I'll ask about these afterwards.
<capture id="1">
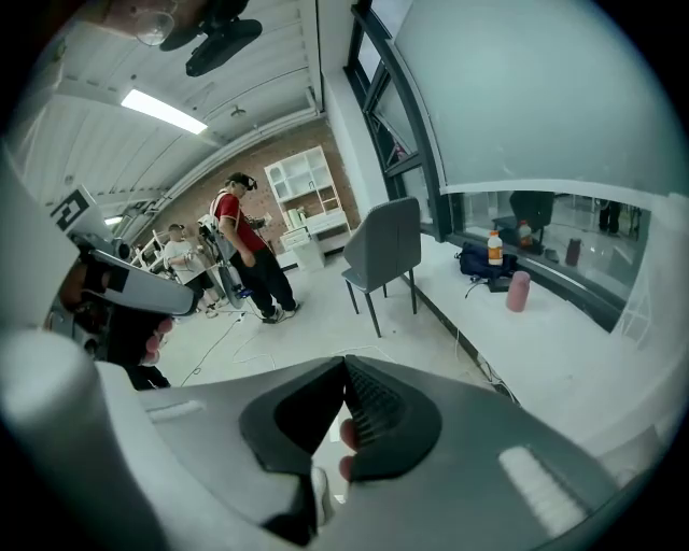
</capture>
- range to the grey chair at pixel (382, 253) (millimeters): 724
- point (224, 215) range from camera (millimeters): 1037
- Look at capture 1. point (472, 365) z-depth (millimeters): 646
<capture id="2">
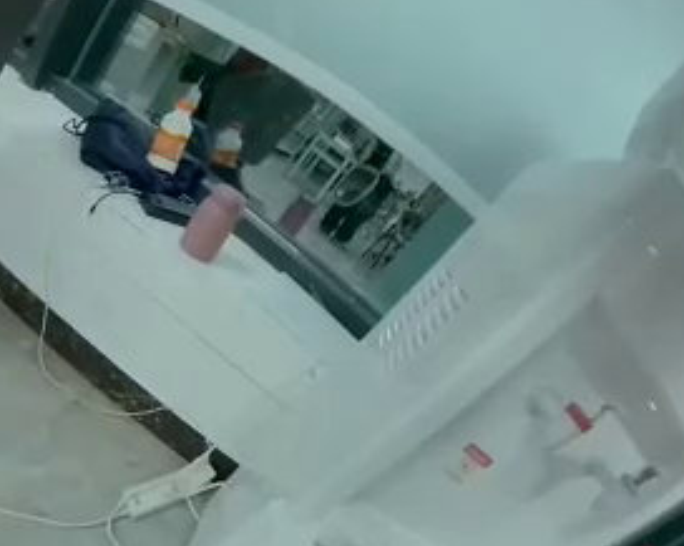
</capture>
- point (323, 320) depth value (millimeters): 878
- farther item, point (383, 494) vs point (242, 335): point (242, 335)
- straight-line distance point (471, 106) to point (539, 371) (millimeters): 782
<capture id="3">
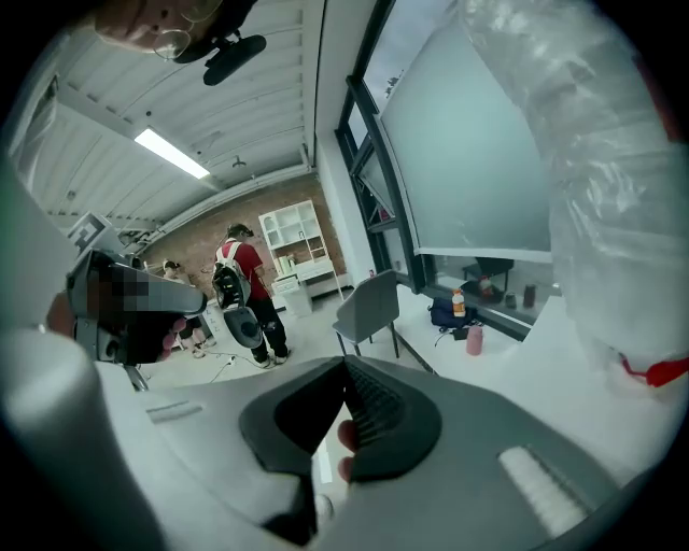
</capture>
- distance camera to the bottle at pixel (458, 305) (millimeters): 854
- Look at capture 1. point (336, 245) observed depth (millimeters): 3285
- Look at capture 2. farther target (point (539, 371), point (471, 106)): point (471, 106)
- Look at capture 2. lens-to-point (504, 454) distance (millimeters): 311
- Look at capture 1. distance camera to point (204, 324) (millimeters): 2138
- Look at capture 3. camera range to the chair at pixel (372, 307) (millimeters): 913
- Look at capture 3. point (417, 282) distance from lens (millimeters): 1408
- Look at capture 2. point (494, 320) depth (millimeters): 293
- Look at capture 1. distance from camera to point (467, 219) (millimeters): 1001
